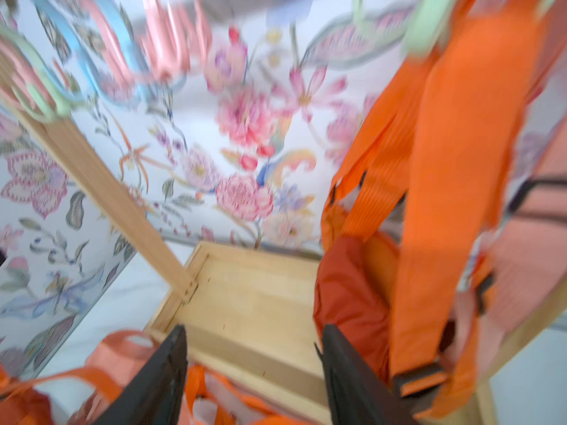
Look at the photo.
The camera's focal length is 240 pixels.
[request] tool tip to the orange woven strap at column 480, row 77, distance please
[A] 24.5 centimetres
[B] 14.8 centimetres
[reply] B
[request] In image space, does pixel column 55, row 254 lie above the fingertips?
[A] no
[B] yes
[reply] B
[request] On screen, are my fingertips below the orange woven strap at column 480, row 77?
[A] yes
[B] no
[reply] A
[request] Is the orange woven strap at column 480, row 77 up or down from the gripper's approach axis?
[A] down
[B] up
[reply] B
